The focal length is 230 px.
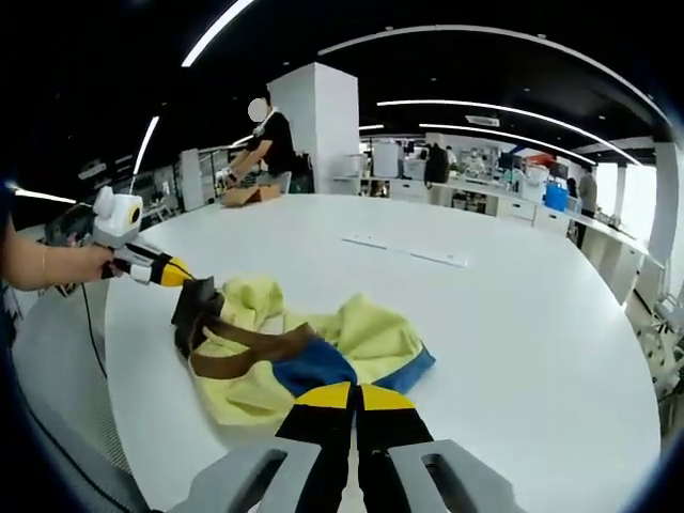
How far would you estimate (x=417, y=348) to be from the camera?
184mm

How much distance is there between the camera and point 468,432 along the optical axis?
13.9 cm

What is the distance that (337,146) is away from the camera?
282.3 cm

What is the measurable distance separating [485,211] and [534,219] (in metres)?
2.624

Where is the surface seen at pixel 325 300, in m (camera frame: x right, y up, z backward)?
(-0.037, -0.035, -0.323)

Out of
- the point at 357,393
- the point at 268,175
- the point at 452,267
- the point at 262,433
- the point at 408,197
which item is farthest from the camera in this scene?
the point at 408,197

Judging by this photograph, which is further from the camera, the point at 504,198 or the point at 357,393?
the point at 504,198

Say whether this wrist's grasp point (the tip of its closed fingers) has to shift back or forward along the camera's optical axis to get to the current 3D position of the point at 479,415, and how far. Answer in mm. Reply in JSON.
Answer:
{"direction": "forward", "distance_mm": 24}

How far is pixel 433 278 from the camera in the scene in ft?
1.222

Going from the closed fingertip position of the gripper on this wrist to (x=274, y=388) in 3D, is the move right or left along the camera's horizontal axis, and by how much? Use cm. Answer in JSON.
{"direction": "left", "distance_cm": 6.8}

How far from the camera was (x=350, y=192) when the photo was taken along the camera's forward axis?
9.599ft

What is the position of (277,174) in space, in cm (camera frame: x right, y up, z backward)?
(-53.9, 74.7, -147.0)

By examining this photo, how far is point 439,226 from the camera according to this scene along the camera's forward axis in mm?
644

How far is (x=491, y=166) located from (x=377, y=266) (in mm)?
6006

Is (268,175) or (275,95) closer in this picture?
(268,175)

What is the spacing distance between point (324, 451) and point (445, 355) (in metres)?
0.204

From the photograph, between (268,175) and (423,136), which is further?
(423,136)

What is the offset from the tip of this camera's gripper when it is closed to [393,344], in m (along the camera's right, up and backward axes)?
(0.026, -0.003, -0.060)

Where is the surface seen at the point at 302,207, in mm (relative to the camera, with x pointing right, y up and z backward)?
(-209, 300, -934)

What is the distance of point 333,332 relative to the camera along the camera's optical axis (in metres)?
0.217

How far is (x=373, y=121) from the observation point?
5.217m

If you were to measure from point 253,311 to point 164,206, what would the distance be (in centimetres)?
605.1

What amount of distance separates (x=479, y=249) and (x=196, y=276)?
65.8 centimetres

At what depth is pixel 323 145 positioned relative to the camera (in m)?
2.631

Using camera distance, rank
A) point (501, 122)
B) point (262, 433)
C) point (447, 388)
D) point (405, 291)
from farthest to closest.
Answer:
point (501, 122) > point (405, 291) > point (447, 388) > point (262, 433)

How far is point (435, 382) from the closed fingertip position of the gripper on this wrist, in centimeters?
10.7

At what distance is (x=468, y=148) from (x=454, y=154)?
44.6 centimetres
